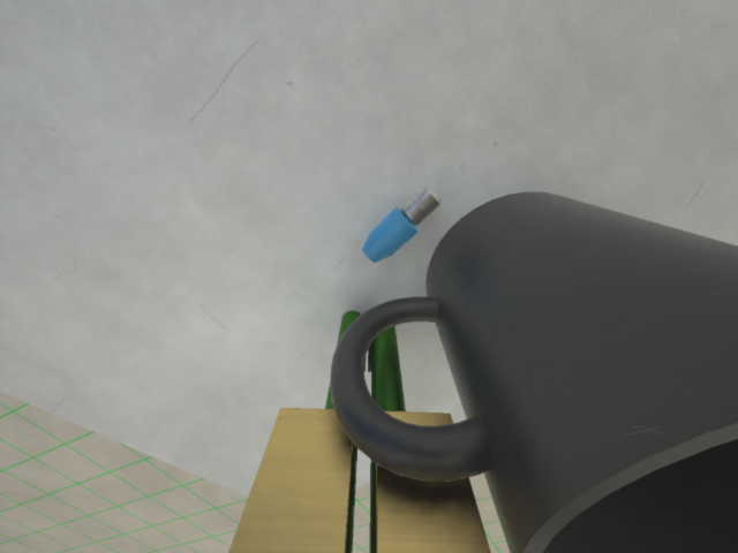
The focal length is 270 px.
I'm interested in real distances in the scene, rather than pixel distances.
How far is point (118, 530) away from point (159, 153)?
35.9 centimetres

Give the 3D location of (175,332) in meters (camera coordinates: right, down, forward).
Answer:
(-0.103, 0.030, 0.143)

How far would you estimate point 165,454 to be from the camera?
192 mm

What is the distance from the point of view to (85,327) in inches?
5.64

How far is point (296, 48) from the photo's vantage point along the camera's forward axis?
0.089 metres

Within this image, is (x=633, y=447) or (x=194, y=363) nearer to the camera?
(x=633, y=447)

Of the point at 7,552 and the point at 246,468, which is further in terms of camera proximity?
the point at 7,552

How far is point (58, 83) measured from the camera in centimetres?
9.5

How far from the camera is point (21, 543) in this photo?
0.893 ft

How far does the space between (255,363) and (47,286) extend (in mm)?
106

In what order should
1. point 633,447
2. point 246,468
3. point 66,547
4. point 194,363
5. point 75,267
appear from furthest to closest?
point 66,547 > point 246,468 > point 194,363 > point 75,267 > point 633,447

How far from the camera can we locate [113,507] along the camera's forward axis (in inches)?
9.23

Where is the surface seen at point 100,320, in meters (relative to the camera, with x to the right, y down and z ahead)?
(-0.140, 0.023, 0.141)

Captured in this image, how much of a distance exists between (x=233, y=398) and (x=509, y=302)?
0.552ft

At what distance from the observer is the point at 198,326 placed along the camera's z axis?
0.462 feet

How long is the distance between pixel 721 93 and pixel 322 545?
6.88 inches

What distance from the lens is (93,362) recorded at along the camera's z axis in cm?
15.4
